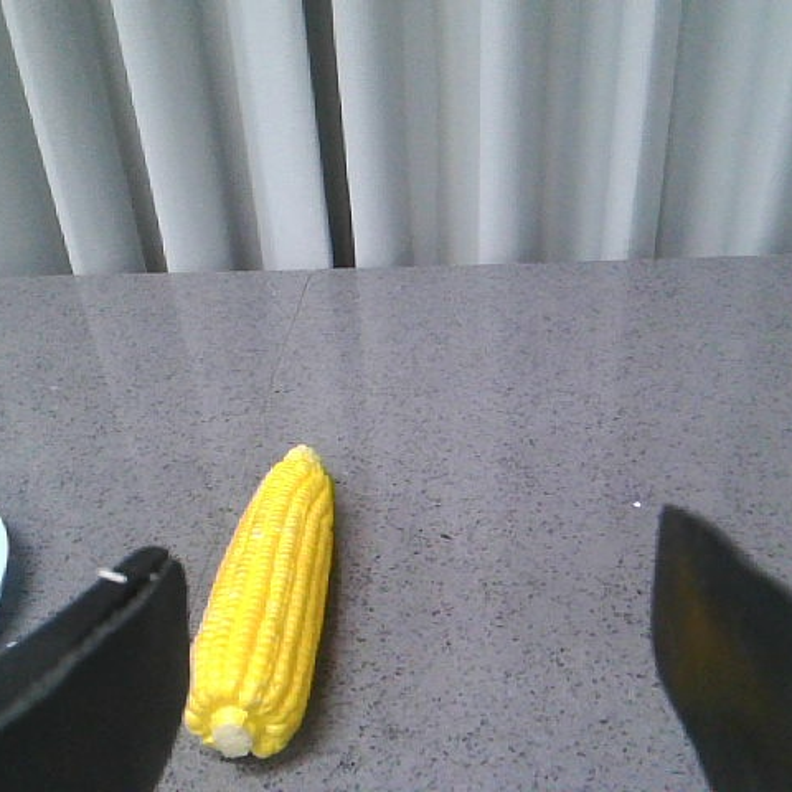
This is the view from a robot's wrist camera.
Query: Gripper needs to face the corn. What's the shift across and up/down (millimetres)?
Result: left 64, down 137
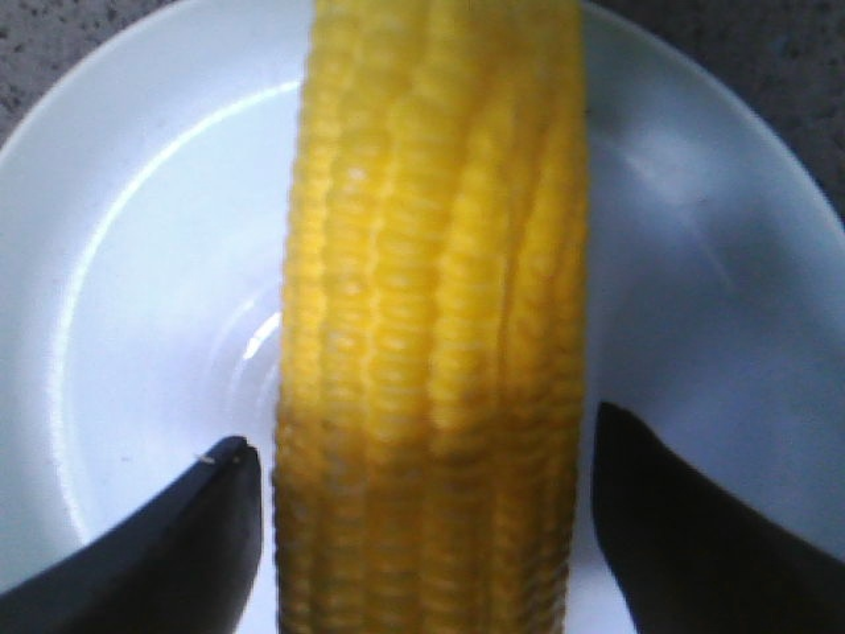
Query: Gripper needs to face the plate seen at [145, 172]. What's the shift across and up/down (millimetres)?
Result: left 58, up 49
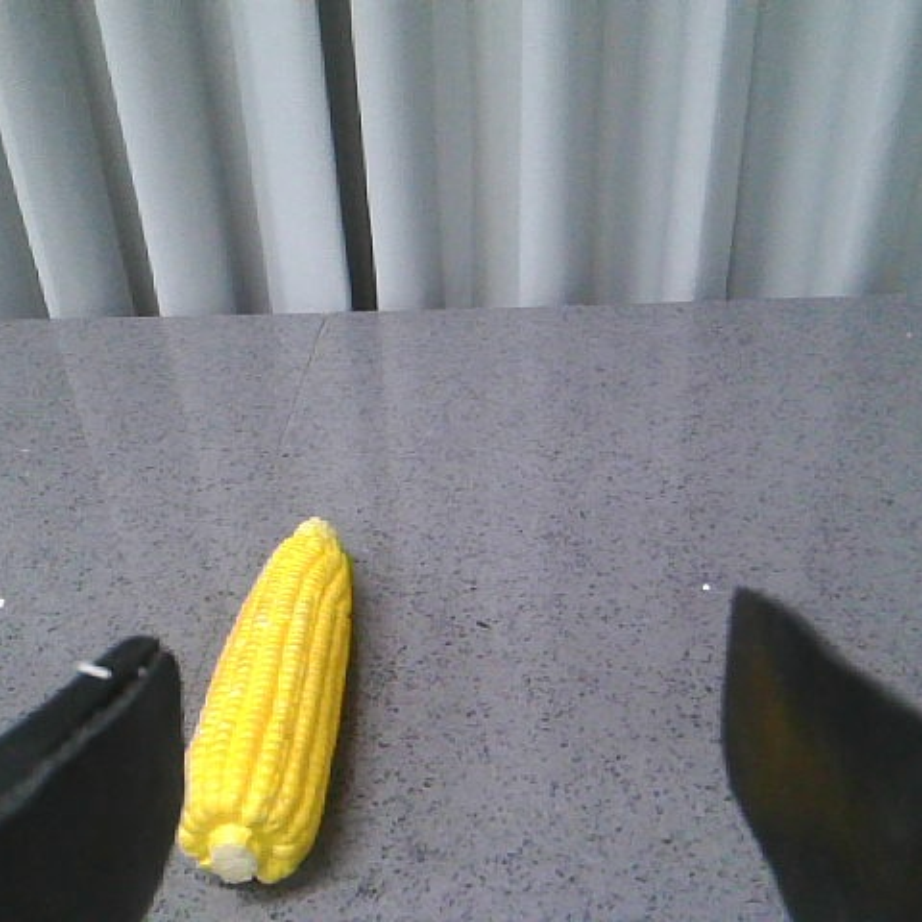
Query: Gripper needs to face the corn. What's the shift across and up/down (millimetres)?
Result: left 63, down 137
